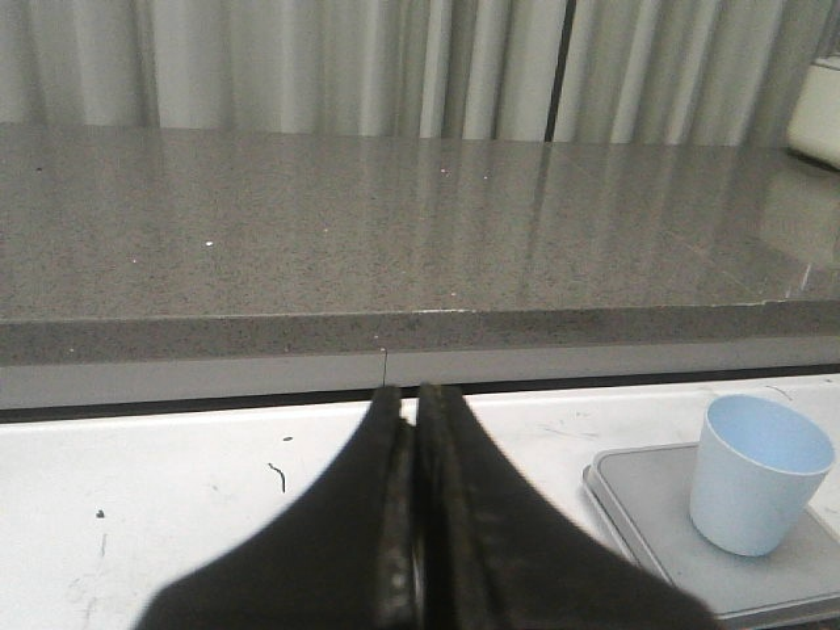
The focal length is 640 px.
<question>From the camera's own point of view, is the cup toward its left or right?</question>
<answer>right</answer>
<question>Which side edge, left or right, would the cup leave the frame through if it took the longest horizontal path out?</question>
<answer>left</answer>
